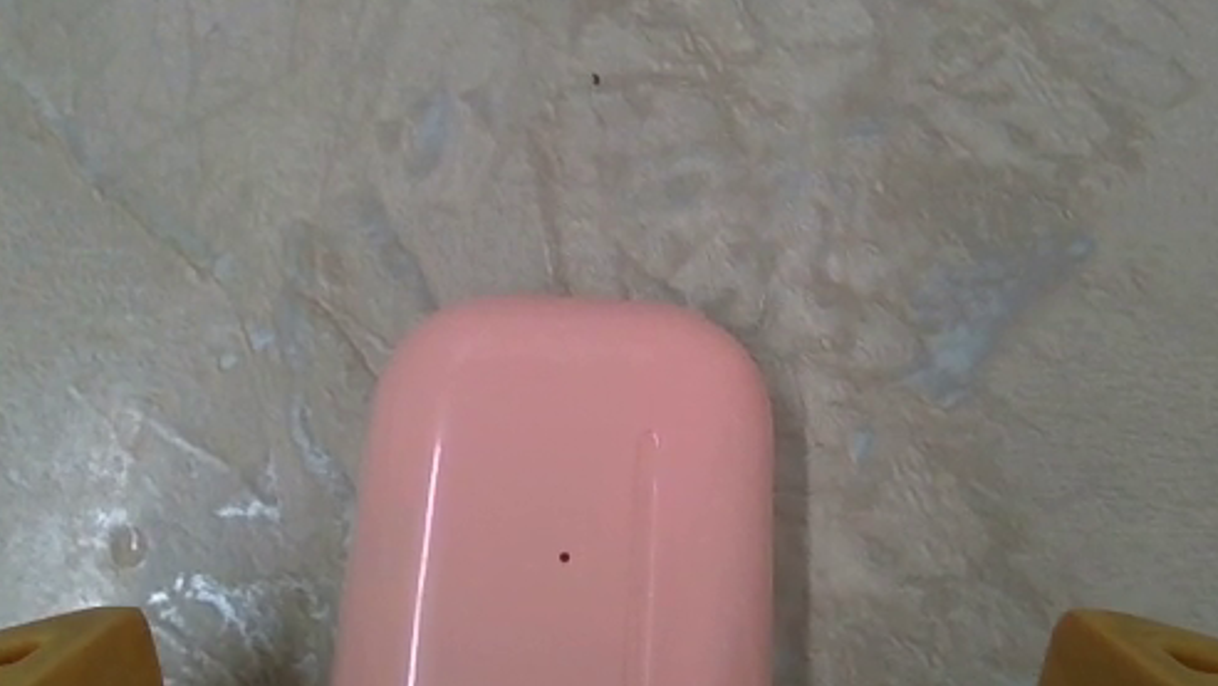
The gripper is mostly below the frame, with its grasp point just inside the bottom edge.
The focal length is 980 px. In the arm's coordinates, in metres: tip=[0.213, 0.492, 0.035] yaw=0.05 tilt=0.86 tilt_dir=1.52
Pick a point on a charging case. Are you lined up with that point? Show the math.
Charging case: at (560, 583)
Going straight down, the gripper lands at: (597, 655)
Error right in the picture: about -0.004 m
Error up in the picture: about 0.007 m
Picture right, in the arm's axes = (cos(yaw), sin(yaw)) = (cos(0.05), sin(0.05)) = (0.999, 0.050)
Picture up, in the arm's axes = (-sin(yaw), cos(yaw)) = (-0.050, 0.999)
Move = error right * picture right + error up * picture up = -0.004 * (0.999, 0.050) + 0.007 * (-0.050, 0.999) = (-0.004, 0.007) m
New position = tip + move = (0.213, 0.492) + (-0.004, 0.007) = (0.209, 0.499) m
Distance to move = sqrt((-0.004)^2 + 0.007^2) = 0.008 m
Lined up (within 0.02 m)? 0.008 < 0.02, so yes
